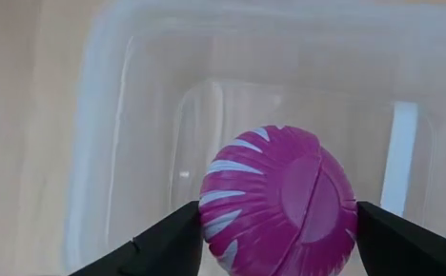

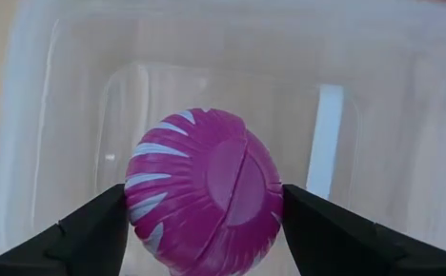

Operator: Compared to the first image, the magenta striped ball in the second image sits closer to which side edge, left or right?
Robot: Left
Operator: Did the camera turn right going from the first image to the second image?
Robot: Yes
